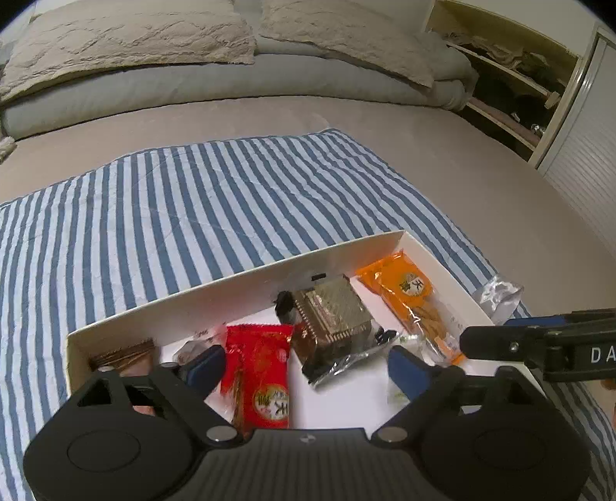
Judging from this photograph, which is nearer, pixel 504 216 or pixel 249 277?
pixel 249 277

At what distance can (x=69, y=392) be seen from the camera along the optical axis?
0.108 m

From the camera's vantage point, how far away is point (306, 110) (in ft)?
2.217

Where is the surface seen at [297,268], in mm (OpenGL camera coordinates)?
(-9, -15, -232)

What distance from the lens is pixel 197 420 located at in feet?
0.197

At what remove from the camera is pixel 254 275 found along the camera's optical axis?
0.210 meters

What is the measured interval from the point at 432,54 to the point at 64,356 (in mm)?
1420

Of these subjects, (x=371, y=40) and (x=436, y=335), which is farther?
(x=371, y=40)

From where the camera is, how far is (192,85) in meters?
0.590

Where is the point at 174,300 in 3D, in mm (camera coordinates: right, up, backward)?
(-90, -32, -178)

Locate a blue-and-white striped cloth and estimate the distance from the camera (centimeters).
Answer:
(215, 216), 30.9 centimeters

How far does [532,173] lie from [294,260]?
1.297 meters

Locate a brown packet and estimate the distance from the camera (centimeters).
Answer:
(122, 352), 16.7 centimeters

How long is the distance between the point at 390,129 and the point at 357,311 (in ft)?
2.114

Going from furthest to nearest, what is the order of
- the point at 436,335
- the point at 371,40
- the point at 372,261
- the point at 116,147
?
1. the point at 371,40
2. the point at 116,147
3. the point at 372,261
4. the point at 436,335

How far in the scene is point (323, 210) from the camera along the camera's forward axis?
34.7 centimetres

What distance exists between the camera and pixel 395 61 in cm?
84.2

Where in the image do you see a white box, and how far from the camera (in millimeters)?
(246,274), 204 millimeters

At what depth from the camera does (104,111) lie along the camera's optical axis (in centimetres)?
49.5

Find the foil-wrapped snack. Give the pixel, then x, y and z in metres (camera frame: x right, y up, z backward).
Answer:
(332, 313), at (0.018, -0.045, -0.202)

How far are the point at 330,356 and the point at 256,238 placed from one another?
0.153m

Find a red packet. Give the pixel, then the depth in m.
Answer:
[263, 379], 0.165 m
